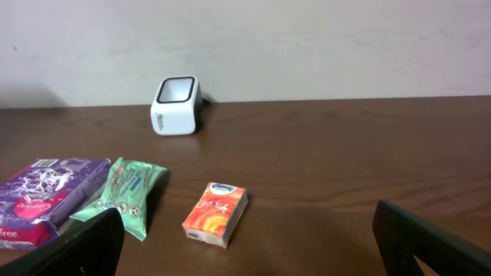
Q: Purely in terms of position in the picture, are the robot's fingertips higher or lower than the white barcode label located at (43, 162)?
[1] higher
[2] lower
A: 2
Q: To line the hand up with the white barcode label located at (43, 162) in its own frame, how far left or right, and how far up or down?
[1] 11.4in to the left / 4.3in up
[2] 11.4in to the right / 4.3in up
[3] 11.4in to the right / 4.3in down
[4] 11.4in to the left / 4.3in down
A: 4
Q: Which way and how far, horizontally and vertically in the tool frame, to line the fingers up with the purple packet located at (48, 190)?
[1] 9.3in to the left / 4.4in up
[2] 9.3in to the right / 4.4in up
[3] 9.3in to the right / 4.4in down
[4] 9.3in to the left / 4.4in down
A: 4
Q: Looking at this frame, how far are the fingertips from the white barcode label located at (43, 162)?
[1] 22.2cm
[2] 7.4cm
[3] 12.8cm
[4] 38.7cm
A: 4
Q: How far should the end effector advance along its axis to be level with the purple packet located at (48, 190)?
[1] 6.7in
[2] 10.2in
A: 1
